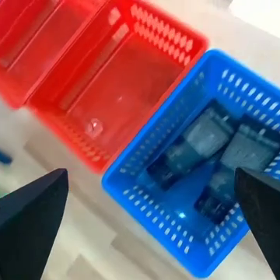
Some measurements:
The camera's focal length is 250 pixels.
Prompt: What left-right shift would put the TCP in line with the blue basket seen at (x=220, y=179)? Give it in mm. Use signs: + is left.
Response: -68

